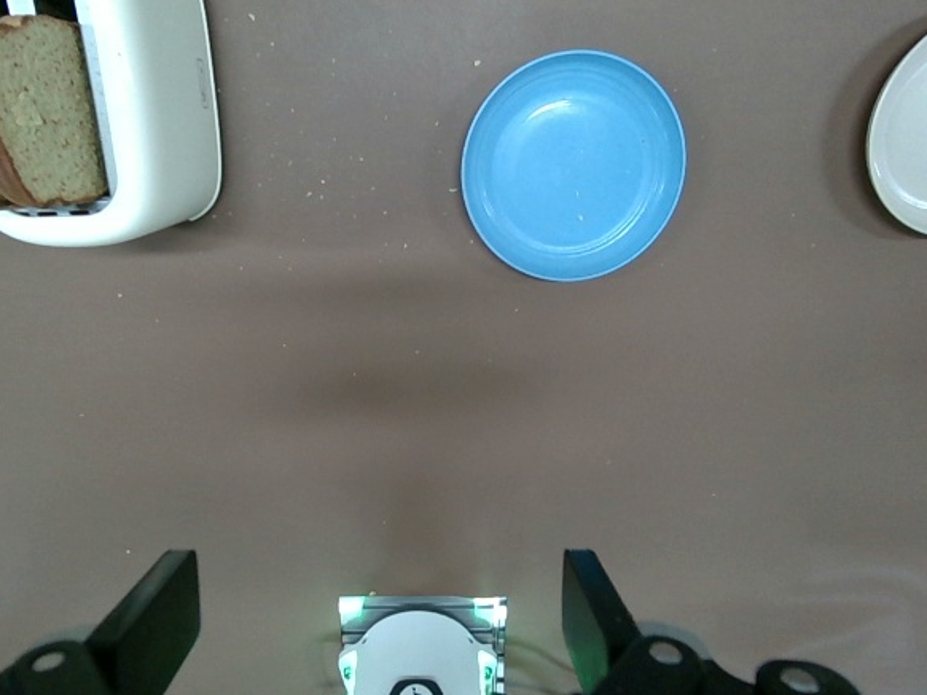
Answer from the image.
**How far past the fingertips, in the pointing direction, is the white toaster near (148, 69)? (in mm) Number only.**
263

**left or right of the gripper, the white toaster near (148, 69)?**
left

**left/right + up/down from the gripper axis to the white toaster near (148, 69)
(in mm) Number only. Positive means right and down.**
[-172, -212]

